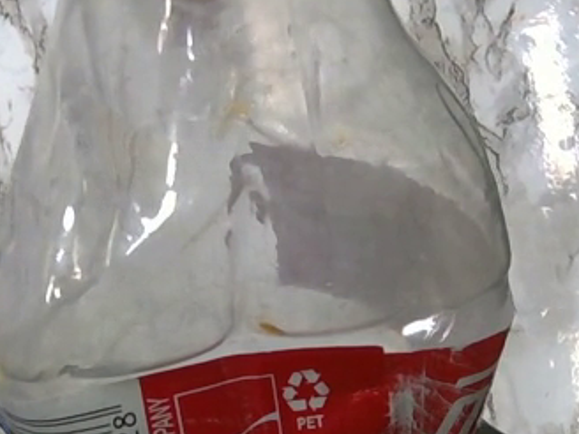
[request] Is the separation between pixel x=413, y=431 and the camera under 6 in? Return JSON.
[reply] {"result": true}
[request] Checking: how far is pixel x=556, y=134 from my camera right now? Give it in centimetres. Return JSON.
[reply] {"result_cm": 30.8}
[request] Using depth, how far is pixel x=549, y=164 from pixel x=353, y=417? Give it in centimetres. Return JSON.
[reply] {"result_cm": 26.2}
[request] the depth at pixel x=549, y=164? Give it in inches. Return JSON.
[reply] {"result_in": 12.1}
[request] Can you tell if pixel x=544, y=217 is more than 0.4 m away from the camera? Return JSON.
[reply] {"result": false}
